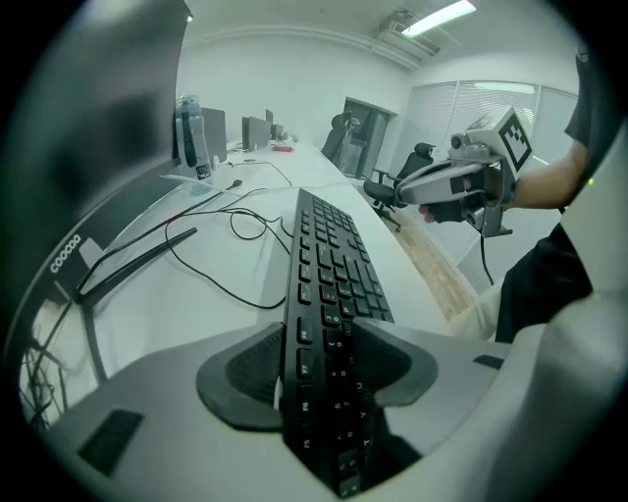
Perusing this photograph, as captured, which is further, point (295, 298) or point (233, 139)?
point (233, 139)

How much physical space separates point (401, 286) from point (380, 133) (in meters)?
4.177

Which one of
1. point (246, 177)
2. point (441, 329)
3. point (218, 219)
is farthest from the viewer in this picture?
point (246, 177)

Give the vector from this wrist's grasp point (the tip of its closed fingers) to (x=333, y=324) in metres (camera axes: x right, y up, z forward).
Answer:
(0.008, -0.007, 0.003)

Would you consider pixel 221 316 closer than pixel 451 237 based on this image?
Yes

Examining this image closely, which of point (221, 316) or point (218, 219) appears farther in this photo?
point (218, 219)

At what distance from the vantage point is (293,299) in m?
0.116

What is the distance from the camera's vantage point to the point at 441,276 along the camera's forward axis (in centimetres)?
147.4

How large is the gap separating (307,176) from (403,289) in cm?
50.5

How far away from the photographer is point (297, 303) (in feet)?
0.378

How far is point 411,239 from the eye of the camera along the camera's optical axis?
1963mm

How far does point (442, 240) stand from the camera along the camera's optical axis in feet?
6.185

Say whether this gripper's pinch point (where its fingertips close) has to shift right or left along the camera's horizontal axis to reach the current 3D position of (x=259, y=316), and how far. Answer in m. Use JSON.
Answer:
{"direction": "left", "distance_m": 0.064}

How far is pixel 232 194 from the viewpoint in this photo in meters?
0.323

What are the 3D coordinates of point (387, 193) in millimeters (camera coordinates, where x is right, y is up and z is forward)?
(987, 764, 1810)

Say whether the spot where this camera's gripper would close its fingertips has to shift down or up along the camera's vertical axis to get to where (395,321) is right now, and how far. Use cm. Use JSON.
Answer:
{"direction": "down", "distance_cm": 3.2}

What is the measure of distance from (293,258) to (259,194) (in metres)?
0.291

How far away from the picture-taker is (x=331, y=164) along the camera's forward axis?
85.7 cm

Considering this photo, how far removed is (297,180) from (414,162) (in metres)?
2.017

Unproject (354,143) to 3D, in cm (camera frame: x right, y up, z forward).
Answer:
(97.5, 255.1, 303.0)

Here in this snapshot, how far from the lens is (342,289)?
0.441ft

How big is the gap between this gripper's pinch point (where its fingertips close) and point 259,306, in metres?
0.076

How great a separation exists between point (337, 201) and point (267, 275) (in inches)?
11.59

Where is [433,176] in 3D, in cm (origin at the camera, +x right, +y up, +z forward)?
(13.6, 8.4, 13.2)

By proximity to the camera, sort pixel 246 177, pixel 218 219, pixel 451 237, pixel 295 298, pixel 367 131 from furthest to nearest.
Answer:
pixel 367 131 > pixel 451 237 > pixel 246 177 > pixel 218 219 > pixel 295 298

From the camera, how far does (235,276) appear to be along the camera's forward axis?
0.558ft

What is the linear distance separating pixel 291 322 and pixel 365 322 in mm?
55
